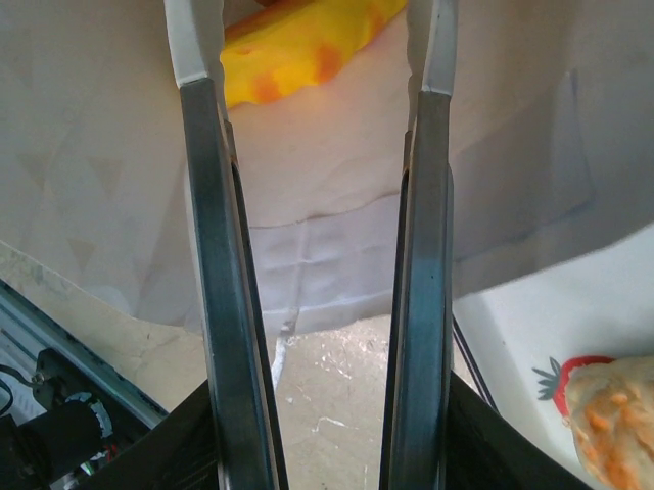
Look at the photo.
In camera coordinates, the surface at [332, 453] has a depth of 30.4 cm.
Along the camera's viewing axis, the surface at [634, 63] is 18.8 cm out.
The z-distance from the camera to the surface at [216, 302] is 7.2 cm.
